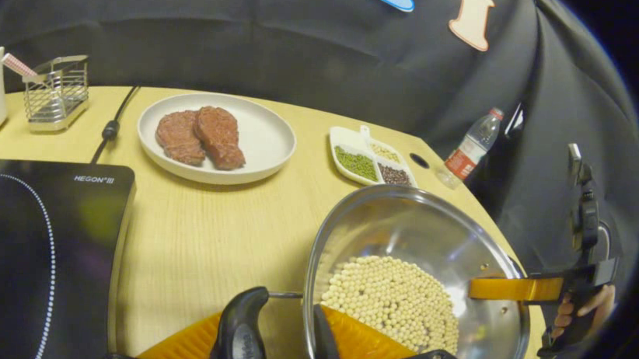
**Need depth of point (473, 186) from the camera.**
889 mm.

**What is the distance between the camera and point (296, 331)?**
165 mm.

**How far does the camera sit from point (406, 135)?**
726 mm.

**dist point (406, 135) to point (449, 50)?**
361 mm.

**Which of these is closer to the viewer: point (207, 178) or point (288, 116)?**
Point (207, 178).

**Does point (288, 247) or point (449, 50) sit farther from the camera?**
Point (449, 50).

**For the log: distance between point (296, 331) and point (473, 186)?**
983 mm.

